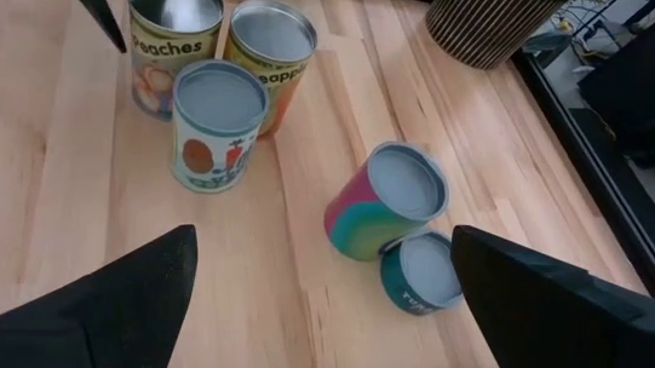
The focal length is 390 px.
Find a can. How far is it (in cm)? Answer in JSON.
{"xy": [177, 5], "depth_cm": 27.5}
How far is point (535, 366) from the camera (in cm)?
7.6
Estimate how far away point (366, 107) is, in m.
0.428
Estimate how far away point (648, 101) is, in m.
1.997
